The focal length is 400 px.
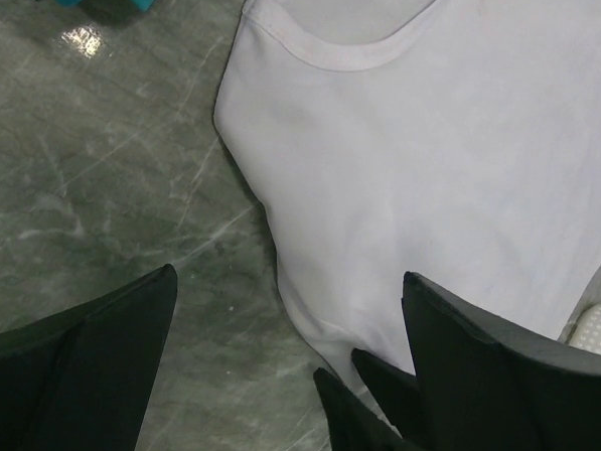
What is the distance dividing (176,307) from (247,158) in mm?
90

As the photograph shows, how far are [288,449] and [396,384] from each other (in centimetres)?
10.8

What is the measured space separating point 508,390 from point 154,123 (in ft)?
0.569

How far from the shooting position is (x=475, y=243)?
36.2cm

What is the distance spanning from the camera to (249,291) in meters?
0.237

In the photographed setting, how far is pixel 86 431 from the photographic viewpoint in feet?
0.291

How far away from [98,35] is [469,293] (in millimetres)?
359

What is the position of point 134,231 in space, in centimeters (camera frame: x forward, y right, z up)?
(19.2, -8.1, -0.3)

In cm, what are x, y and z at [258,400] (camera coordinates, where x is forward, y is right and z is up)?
(26.5, -2.9, -11.9)

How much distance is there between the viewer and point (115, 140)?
0.177 metres

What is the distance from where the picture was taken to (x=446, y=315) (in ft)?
0.335

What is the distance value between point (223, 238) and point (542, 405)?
179 millimetres

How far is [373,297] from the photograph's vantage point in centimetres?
29.3

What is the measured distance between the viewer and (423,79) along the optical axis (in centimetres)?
27.1

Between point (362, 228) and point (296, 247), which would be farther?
point (362, 228)

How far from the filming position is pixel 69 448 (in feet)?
0.273

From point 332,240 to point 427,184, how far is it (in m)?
0.096

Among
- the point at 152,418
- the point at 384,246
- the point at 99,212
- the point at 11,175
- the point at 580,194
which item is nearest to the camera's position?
the point at 11,175

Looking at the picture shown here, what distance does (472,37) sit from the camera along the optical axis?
0.288 meters

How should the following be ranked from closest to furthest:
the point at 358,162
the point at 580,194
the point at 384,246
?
the point at 358,162
the point at 384,246
the point at 580,194

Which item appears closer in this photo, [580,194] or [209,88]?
[209,88]

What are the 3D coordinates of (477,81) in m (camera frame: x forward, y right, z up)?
(0.303, 0.137, 0.112)
